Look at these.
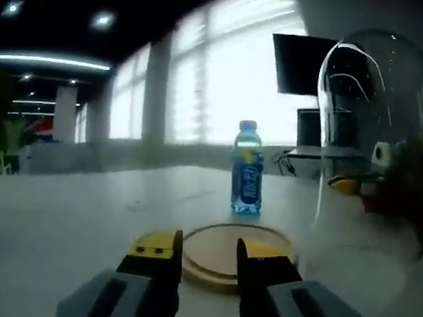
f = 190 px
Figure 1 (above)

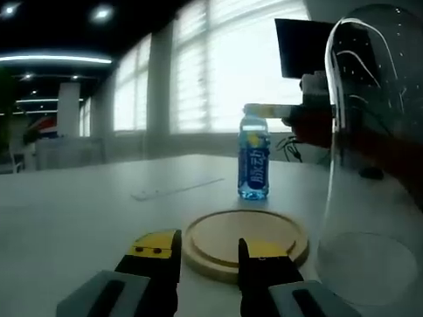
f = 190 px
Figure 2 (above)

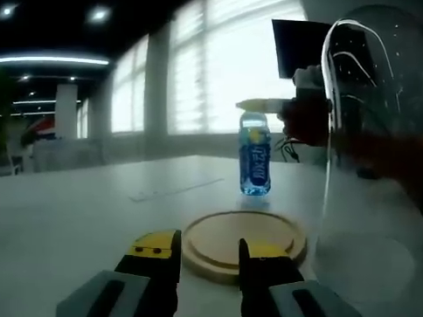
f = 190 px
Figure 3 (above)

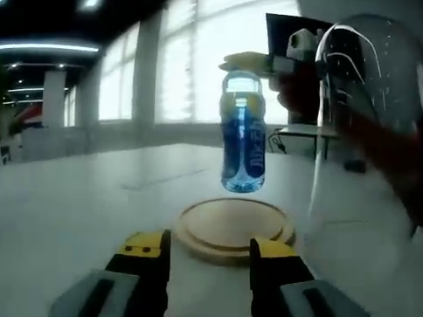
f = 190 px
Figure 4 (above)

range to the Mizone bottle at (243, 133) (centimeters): 25.8
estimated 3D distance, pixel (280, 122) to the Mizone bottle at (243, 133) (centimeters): 126.9
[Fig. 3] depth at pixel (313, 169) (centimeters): 71.4
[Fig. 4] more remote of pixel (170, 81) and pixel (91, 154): pixel (170, 81)
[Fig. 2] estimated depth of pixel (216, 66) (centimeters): 180.3
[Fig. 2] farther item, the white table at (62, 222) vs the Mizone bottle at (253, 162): Mizone bottle
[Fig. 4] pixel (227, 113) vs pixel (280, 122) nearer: pixel (227, 113)
